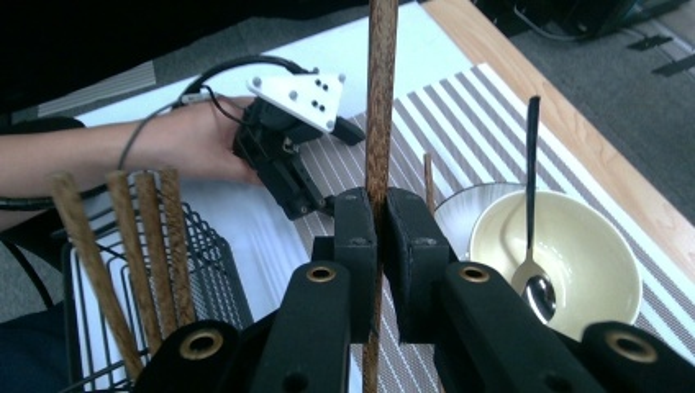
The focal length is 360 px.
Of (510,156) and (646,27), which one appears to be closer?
(510,156)

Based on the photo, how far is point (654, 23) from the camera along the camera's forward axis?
1.430 metres

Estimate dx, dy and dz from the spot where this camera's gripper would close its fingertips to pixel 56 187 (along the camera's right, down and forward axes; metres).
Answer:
(-0.112, -0.010, 0.013)

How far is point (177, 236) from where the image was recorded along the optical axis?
15.2 cm

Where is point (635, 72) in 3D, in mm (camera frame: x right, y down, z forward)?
(1078, -462, 1320)

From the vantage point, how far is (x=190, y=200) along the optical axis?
1.257 feet

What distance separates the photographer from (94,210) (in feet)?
1.208

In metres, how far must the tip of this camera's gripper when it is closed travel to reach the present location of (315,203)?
0.211

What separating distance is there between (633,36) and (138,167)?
71.54 inches

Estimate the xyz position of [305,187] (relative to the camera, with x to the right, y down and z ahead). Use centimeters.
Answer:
(-3.6, -0.8, 31.7)

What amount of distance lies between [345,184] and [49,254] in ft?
1.322

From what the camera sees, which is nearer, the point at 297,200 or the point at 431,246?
the point at 431,246

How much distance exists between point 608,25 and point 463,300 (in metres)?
1.719

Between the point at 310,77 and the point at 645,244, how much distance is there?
349 millimetres

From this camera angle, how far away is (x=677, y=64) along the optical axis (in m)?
1.330

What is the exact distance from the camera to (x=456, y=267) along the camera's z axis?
7.2cm

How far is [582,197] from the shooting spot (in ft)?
1.189

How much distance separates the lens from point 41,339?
0.351 metres

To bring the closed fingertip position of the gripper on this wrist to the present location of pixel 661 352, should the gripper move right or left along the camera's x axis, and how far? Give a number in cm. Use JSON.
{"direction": "right", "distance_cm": 3.8}

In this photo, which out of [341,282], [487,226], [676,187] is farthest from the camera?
[676,187]

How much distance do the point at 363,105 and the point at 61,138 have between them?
297 mm

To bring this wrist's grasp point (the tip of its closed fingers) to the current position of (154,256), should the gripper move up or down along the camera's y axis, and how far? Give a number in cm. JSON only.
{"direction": "down", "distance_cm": 1.9}

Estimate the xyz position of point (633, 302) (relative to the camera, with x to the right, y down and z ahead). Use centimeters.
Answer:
(20.2, 7.5, 24.9)

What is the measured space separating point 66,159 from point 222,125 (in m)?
0.128

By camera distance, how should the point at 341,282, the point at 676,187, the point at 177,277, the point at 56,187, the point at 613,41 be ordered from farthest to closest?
the point at 613,41 > the point at 676,187 > the point at 177,277 > the point at 56,187 > the point at 341,282

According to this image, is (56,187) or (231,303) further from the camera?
(231,303)

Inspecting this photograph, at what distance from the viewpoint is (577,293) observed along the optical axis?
0.295 m
